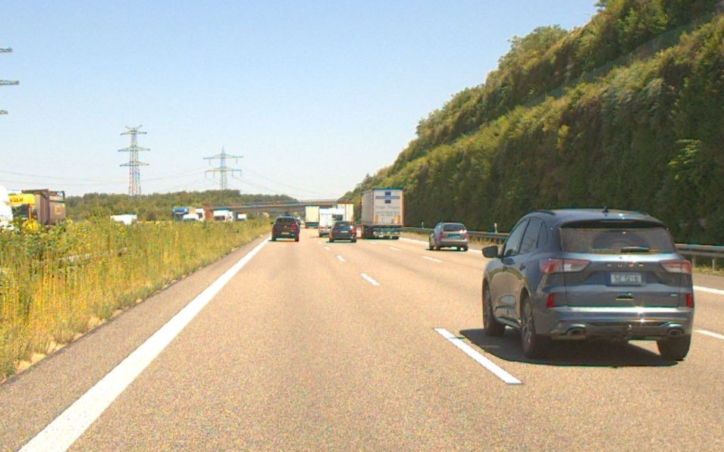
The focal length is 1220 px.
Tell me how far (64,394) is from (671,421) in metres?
5.12

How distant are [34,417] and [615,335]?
5.66 metres

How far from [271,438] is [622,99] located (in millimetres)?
55992

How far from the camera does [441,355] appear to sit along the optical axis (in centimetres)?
1409

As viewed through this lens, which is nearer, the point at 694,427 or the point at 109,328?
the point at 694,427

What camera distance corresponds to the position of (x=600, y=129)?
2680 inches

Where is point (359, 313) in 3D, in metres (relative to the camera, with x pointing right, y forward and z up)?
(-0.04, 20.26, -1.37)

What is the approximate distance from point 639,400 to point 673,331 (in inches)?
56.3

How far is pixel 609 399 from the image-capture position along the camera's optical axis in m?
10.8

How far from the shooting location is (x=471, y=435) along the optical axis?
8839 mm

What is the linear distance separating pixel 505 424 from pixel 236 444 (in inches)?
87.2

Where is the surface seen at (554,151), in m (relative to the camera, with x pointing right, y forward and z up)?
(12.25, 78.46, 4.51)

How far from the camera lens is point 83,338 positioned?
15462 millimetres

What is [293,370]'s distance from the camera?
40.9 ft

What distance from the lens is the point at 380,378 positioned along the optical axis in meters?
12.0

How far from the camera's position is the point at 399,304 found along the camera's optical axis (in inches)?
880

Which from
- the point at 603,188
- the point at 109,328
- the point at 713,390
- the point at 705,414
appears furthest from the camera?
the point at 603,188

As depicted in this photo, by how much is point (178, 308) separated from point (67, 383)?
9.33m

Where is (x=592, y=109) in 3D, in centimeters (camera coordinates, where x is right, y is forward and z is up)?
(1309, 7008, 633)

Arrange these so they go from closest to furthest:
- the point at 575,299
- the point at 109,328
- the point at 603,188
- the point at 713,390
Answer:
the point at 713,390
the point at 575,299
the point at 109,328
the point at 603,188

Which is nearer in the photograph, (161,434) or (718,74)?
(161,434)

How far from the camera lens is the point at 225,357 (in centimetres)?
1363

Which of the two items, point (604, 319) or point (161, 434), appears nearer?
point (161, 434)
